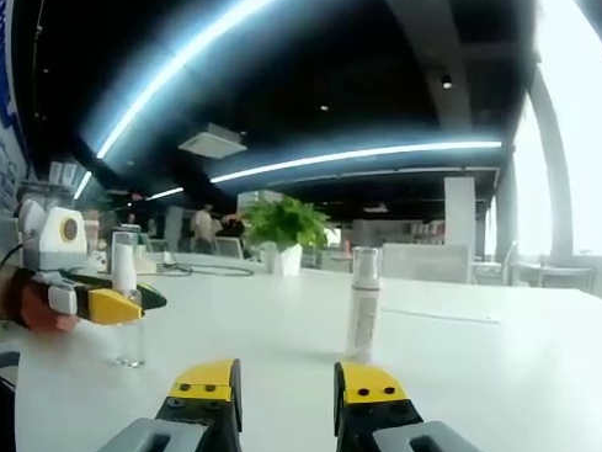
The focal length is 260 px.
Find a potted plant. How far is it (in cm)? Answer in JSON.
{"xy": [286, 224], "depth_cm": 96.1}
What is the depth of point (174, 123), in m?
3.419
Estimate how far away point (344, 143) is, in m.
3.898
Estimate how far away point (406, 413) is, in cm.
6.3
